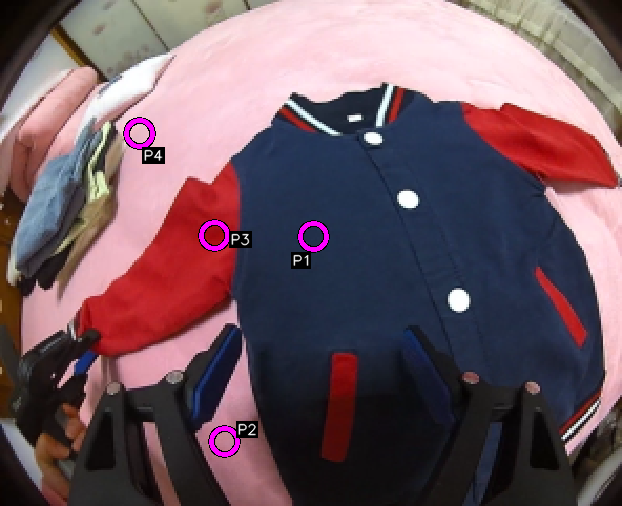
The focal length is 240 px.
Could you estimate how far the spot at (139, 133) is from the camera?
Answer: Depth: 14.8in.
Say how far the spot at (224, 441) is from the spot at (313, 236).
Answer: Roughly 9.2in.
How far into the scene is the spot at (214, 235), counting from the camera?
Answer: It's 9.0in away.
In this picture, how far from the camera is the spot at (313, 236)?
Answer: Its depth is about 8.0in.
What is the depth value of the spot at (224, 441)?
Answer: The camera is 7.5in from the spot at (224, 441).
